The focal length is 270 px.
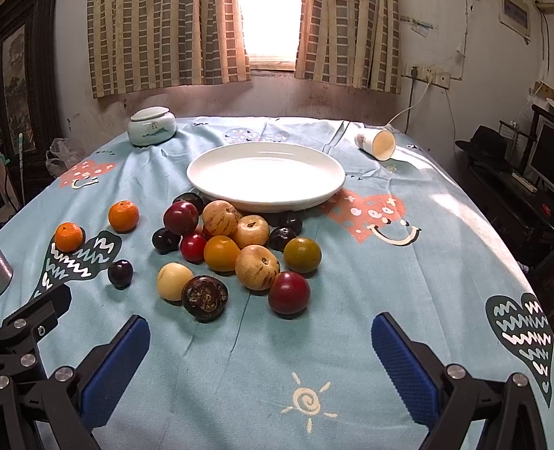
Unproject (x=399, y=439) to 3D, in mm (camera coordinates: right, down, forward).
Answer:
(97, 159, 137)

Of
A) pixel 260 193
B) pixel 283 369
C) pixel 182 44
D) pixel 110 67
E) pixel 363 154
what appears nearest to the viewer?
pixel 283 369

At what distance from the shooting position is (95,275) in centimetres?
26.4

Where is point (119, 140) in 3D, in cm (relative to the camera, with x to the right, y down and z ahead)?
(-45.8, -25.7, 66.3)

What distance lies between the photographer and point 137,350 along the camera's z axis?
90mm

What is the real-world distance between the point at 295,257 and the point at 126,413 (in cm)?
21.9

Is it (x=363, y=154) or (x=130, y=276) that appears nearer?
(x=130, y=276)

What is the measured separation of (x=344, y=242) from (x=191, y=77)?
1.032 meters

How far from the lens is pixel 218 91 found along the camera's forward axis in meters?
1.175

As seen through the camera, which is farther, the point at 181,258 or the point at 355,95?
the point at 355,95

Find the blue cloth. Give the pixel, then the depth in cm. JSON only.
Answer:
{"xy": [265, 391], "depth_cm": 17.8}

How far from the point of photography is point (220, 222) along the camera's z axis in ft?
0.921

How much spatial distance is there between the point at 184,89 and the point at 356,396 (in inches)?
54.95

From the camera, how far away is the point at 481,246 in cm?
31.2

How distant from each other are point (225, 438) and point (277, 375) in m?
0.068

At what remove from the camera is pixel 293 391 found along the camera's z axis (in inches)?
7.02

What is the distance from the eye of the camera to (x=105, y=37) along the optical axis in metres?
0.926

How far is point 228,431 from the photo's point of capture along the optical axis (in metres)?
0.146
